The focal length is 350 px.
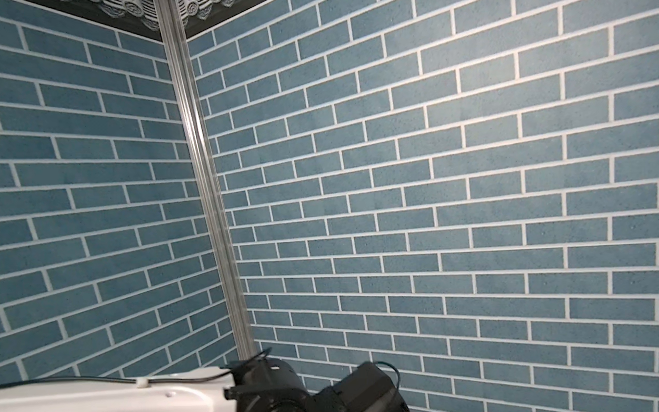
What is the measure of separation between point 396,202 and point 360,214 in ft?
0.273

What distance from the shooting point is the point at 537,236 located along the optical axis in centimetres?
53.2

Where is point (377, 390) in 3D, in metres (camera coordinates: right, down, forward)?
(0.044, 0.157, 0.301)

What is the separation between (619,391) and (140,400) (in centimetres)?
66.2

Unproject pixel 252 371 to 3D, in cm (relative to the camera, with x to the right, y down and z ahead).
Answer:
(-6.1, 12.7, 29.0)

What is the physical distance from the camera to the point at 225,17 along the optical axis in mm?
853

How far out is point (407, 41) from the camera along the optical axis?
63.0cm

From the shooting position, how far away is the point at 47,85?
73.7cm

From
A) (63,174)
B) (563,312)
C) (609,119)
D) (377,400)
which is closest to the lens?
(377,400)

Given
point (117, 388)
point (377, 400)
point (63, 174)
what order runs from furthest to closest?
point (63, 174)
point (377, 400)
point (117, 388)

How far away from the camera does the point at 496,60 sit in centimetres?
54.8

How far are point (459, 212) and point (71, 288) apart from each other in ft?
2.299

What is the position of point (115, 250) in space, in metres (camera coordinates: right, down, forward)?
(-0.404, 0.088, 0.769)

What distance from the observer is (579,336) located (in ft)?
1.650

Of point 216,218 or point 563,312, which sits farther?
point 216,218

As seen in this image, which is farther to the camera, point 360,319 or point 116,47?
point 116,47

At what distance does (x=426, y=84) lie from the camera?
617 millimetres

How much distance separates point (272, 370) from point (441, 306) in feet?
1.447

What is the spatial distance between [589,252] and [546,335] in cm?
15.3

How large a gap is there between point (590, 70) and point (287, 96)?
21.70 inches

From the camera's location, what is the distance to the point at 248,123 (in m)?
0.859

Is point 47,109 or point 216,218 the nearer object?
point 47,109

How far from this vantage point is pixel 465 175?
592mm
